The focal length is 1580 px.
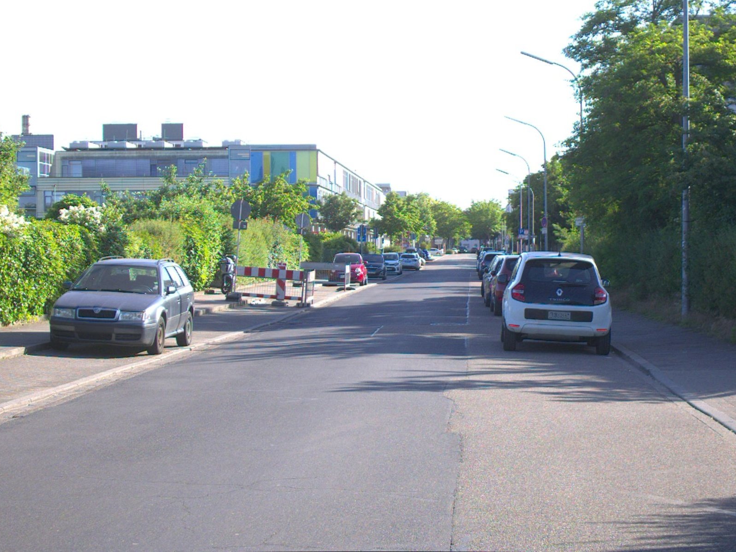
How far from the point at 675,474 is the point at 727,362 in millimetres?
11654

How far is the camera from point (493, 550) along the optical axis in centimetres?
794

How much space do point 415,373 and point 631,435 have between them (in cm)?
672

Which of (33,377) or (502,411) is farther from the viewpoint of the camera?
(33,377)

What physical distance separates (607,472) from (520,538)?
117 inches

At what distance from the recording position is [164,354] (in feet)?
80.4

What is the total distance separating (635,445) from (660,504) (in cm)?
315

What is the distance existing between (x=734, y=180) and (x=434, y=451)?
17.7m

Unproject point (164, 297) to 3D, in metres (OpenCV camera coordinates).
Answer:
(-3.18, 0.33, 24.63)

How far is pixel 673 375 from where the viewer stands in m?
20.4

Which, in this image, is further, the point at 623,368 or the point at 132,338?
the point at 132,338

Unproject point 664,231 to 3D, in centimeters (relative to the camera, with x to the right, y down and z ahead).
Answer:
(790, -117, 4199)

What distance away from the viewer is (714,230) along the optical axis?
3375 cm

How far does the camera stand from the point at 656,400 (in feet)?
57.0

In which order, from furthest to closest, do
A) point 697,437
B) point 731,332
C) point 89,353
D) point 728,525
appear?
1. point 731,332
2. point 89,353
3. point 697,437
4. point 728,525

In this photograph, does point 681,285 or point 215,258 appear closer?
point 681,285

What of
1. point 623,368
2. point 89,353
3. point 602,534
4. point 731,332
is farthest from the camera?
point 731,332

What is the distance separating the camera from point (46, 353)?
23.1 meters

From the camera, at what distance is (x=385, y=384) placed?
58.5 feet

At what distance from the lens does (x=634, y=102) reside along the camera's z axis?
39.3 meters

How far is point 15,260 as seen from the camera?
2809 cm

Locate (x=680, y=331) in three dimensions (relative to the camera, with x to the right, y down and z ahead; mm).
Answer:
(6112, 1088, 30867)

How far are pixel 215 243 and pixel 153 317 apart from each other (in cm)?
2540
